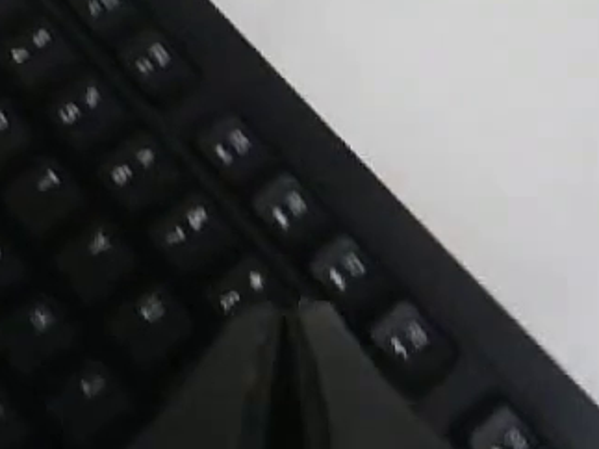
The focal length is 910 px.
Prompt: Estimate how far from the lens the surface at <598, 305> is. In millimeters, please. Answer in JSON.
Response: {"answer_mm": 217}

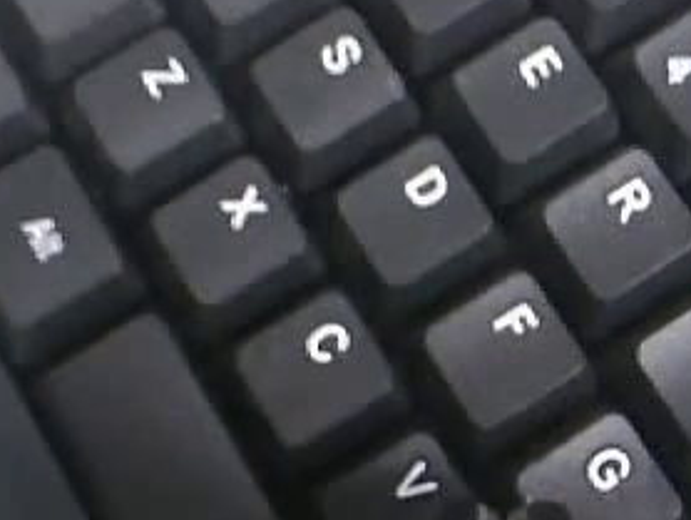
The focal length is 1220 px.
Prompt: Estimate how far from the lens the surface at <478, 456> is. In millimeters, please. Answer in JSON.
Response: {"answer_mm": 134}

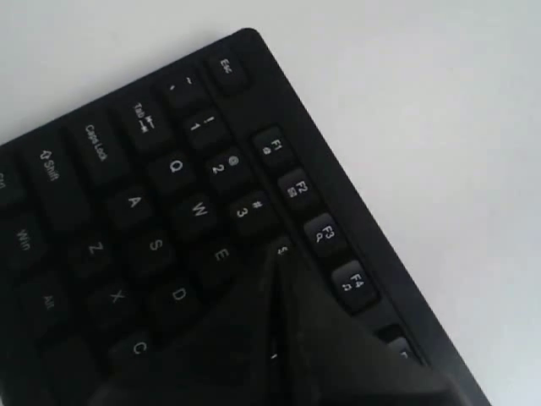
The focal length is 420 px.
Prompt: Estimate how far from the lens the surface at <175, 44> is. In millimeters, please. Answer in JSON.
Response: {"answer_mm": 185}

